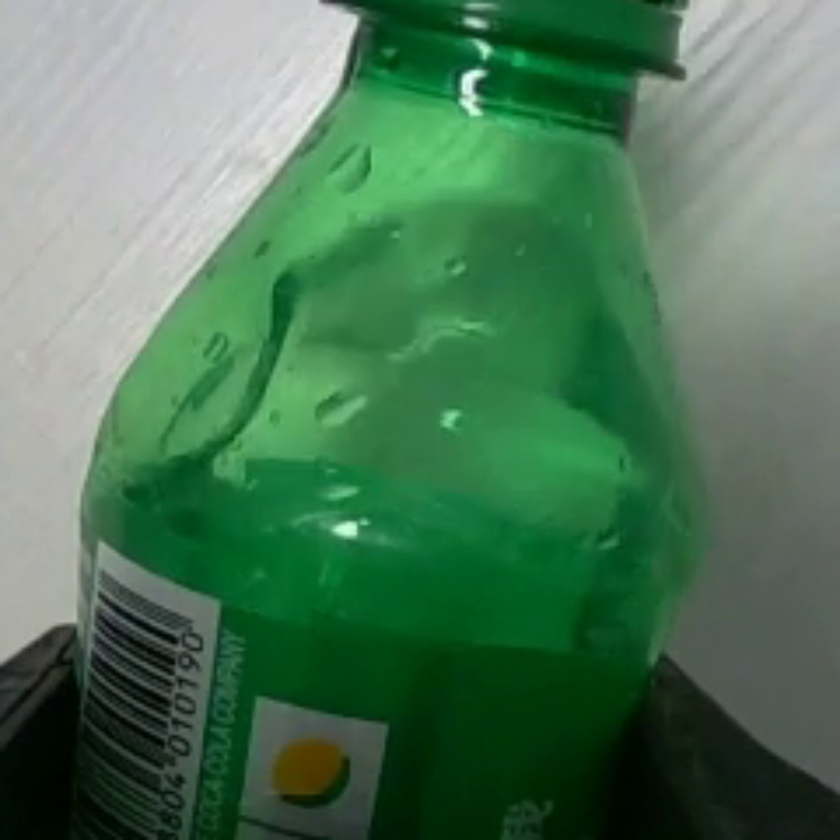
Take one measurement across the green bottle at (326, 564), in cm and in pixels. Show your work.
Actual size ≈ 5.1 cm
Edges: (83, 546), (676, 592)
Apparent size = √((676 − 83)² + (592 − 546)²) = 595 px
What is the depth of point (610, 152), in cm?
11.6
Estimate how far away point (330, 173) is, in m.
0.114
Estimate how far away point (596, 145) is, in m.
0.115
